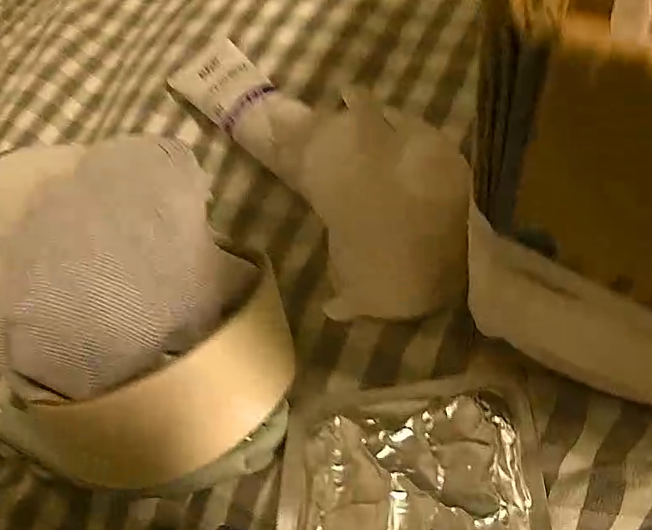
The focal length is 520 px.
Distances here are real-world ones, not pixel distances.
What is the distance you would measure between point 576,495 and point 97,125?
0.724 feet

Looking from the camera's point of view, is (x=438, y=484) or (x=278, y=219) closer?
(x=438, y=484)

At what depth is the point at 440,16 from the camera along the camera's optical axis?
18.7 cm

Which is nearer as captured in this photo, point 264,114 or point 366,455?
point 366,455

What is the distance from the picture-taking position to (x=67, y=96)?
21.5 cm

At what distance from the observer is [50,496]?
132mm

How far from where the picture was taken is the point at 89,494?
0.435 ft

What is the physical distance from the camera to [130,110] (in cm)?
20.0

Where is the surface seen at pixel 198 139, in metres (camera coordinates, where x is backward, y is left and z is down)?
(-0.182, 0.048, -0.048)

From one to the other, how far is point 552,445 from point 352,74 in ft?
0.467

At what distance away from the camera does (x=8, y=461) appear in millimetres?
138

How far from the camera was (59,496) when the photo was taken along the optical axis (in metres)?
0.132

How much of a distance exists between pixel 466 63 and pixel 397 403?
0.127m

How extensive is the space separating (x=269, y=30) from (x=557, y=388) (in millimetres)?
179

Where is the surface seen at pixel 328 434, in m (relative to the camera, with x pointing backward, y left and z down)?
(-0.116, 0.000, 0.039)

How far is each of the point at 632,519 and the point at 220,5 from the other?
25.7cm

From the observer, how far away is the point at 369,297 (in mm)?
131

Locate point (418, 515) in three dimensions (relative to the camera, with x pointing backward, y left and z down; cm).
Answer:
(-10.0, -1.9, 5.4)

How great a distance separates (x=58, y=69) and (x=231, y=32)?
0.320 feet

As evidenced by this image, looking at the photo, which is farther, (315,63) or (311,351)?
(315,63)

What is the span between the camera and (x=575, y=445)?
0.103 metres
